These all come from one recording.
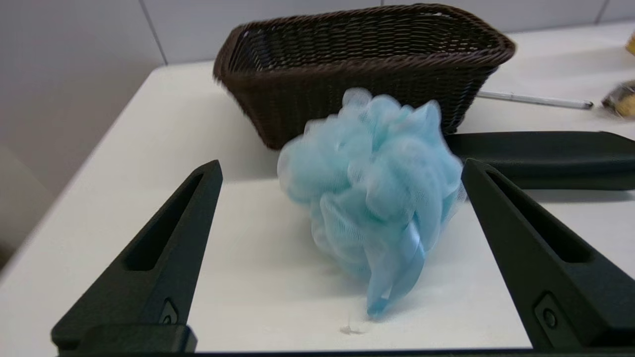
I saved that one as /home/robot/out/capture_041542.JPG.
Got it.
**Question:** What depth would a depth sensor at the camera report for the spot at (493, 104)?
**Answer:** 0.426 m

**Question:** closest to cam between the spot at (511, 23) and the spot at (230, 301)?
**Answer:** the spot at (230, 301)

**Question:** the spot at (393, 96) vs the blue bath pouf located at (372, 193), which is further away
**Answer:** the spot at (393, 96)

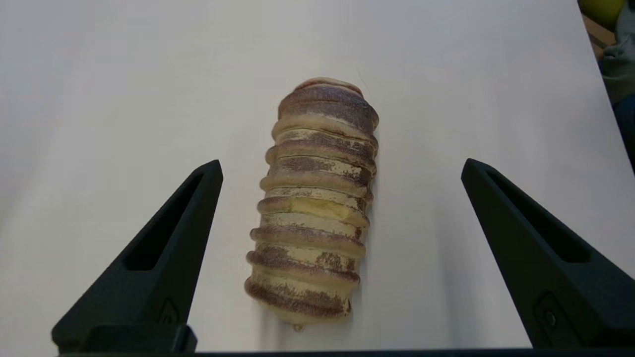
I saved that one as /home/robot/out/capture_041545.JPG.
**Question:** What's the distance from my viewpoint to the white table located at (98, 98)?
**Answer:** 0.245 m

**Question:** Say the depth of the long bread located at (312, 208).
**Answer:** 0.167 m

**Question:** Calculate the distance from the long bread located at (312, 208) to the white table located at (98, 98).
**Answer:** 0.200 m

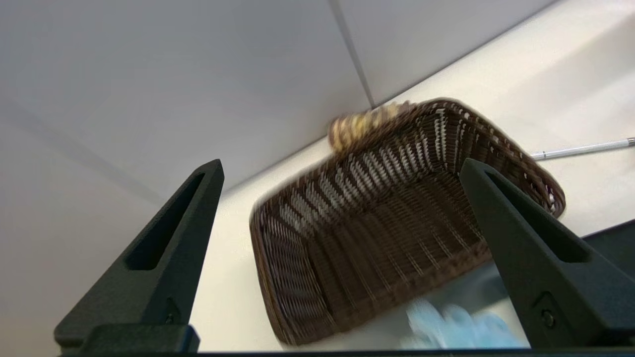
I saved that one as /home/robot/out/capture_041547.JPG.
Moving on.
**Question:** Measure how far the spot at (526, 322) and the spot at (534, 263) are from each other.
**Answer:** 0.017 m

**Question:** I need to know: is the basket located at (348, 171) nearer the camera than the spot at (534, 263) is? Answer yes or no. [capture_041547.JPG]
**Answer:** no

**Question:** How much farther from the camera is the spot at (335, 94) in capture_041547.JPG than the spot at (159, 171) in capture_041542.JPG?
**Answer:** 0.162 m

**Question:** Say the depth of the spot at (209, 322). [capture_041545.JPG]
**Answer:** 0.188 m

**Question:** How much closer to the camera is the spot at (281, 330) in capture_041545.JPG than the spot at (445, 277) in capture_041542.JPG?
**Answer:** 0.071 m

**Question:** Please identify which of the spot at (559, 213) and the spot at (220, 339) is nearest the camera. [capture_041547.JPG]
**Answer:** the spot at (559, 213)

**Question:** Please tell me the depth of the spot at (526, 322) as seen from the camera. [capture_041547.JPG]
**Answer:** 0.084 m

